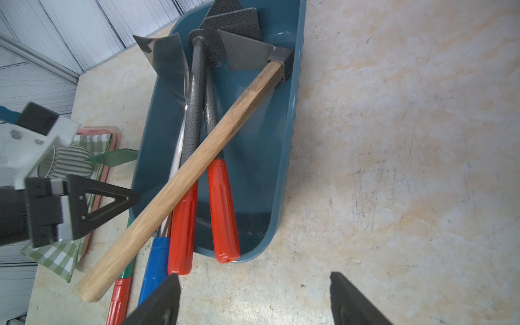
TCP correction for the blade @ (163, 50)	Left 5.4 inches, then up 4.6 inches
forward reach from the fingertips to the blade @ (163, 50)	9.7 inches
